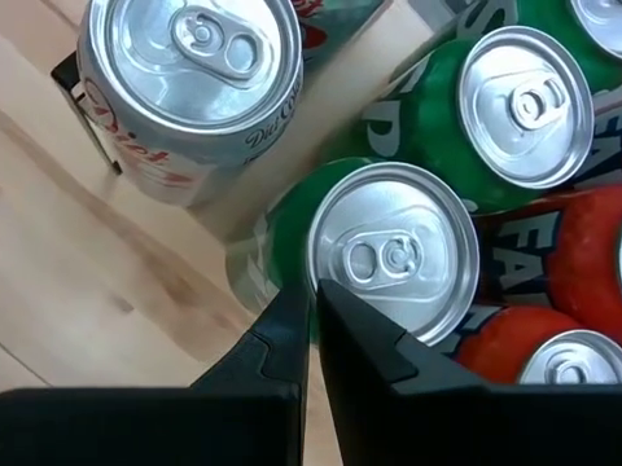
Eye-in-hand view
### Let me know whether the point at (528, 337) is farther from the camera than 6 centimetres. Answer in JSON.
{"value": true}

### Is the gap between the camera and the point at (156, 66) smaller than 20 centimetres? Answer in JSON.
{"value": true}

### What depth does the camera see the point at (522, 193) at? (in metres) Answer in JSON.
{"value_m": 0.142}

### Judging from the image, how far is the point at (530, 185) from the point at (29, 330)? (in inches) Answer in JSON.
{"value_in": 13.9}

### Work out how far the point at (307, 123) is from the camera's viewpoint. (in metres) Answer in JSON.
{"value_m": 0.246}

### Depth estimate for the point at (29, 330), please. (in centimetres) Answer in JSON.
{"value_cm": 31.5}

